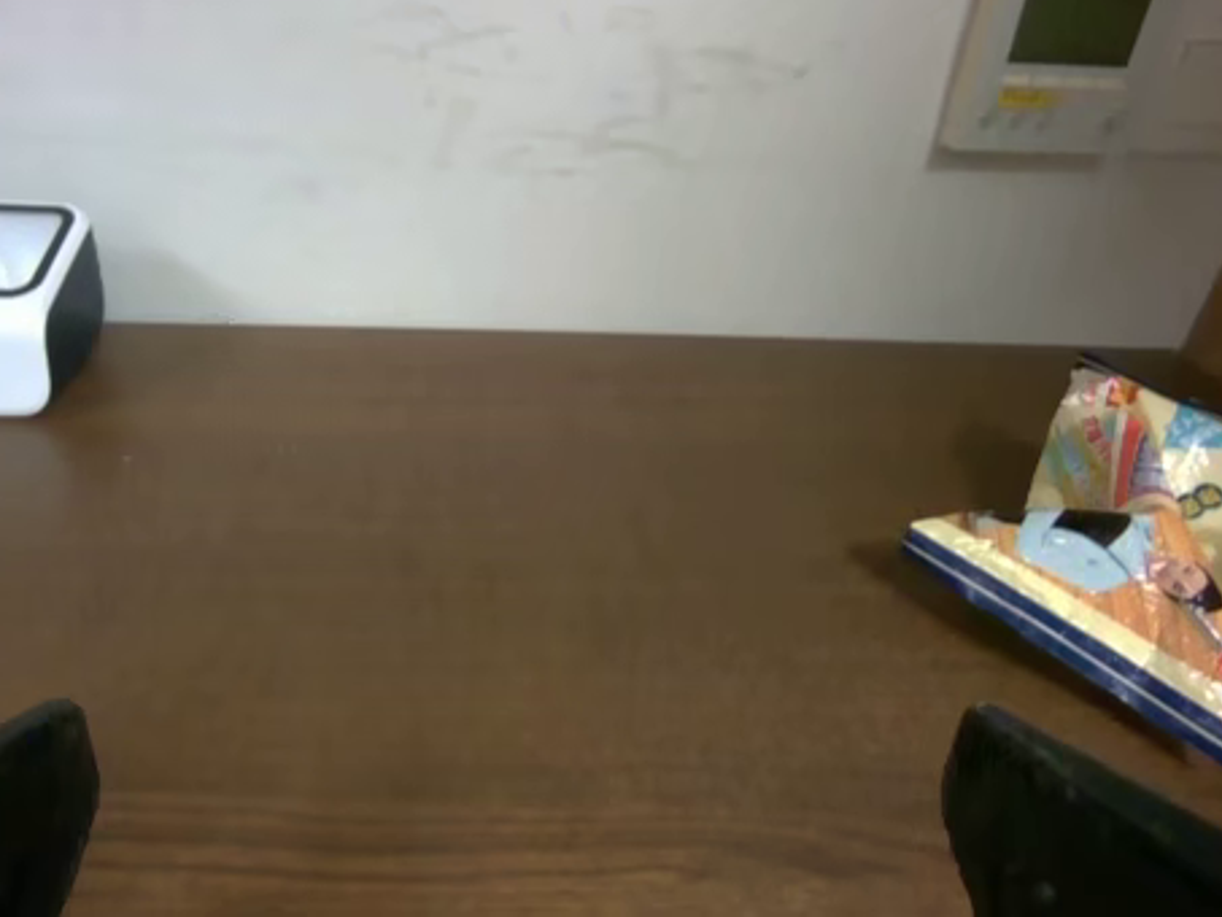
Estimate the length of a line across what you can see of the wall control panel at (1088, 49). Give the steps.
Actual size ≈ 13.7 cm
Endpoints: (964, 49), (1172, 49)
Size in pixels = 1172 - 964 = 208 px
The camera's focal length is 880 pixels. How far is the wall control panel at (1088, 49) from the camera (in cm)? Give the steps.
Depth = focal length * actual size / size in pixels = 880 * 13.7 / 208 = 58.0 cm
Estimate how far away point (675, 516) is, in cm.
43.8
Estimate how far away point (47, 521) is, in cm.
41.1
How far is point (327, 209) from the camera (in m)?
0.586
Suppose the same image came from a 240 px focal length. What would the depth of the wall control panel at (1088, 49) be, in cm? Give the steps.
Depth = focal length * actual size / size in pixels = 240 * 13.7 / 208 = 15.8 cm
